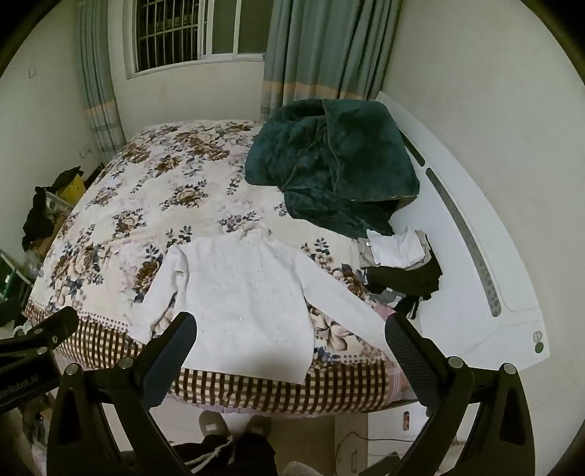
Operator: how much behind the white headboard at (475, 227) is point (205, 244)
A) 0.444 meters
B) 0.280 meters
Robot: B
Operator: How far are the white headboard at (475, 227) and point (193, 132) from each other?
A) 1.578 meters
B) 0.868 meters
Robot: A
Operator: What is the true 3D distance from point (250, 103) to point (177, 118)?
A) 1.416 meters
B) 0.687 meters
C) 2.920 meters
D) 0.333 meters
Robot: B
Operator: How long would a straight line from point (203, 223) to point (205, 244) be?
A) 0.051 meters
B) 0.164 meters
C) 0.111 meters
D) 0.076 meters
Robot: C
Operator: Find the distance between point (203, 223) and the camera.
A) 0.871 meters
B) 0.399 meters
Robot: A
Operator: closest to cam between point (218, 122) and point (177, 118)?
A) point (177, 118)
B) point (218, 122)
Robot: B
